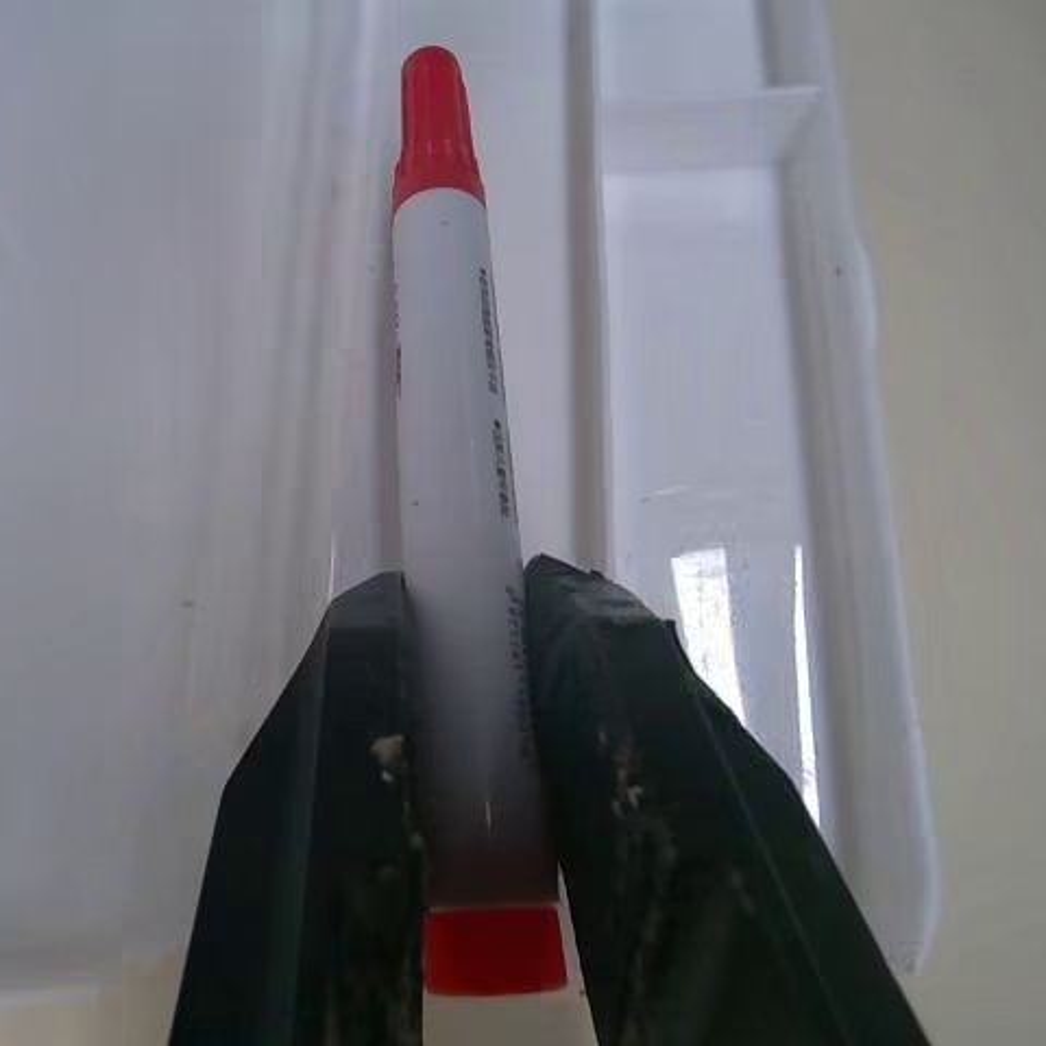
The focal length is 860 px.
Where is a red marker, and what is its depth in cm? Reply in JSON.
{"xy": [491, 866], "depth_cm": 7.9}
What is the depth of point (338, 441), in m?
0.145
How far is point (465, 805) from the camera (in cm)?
8.0
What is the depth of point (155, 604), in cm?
14.2
